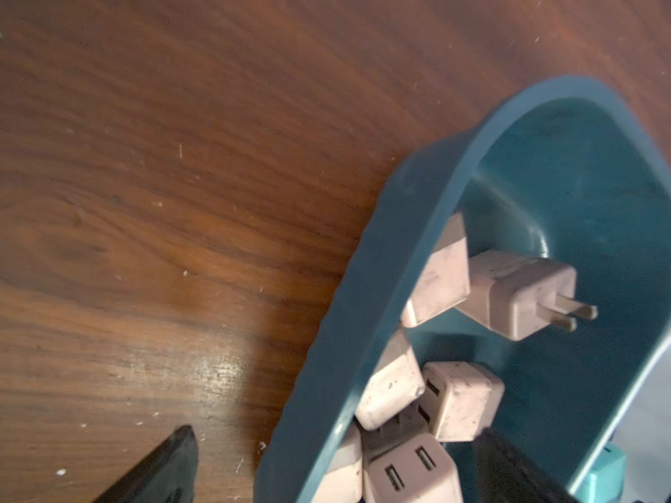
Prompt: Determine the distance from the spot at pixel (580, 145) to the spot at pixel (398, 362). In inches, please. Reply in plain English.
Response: Straight line: 4.7in.

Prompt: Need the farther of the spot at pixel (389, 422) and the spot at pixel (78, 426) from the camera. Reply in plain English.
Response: The spot at pixel (389, 422) lies farther out.

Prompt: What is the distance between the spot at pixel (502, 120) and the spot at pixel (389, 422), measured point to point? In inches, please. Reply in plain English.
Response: It comes to 6.0in.

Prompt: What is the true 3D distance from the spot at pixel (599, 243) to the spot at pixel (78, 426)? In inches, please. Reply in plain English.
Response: Around 11.1in.

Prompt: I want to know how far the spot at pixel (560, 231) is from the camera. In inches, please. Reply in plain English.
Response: About 7.0in.

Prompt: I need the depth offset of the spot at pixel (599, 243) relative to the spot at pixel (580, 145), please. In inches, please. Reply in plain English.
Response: Just about 1.8in.

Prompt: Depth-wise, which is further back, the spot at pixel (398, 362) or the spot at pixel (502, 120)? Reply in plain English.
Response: Looks like the spot at pixel (398, 362).

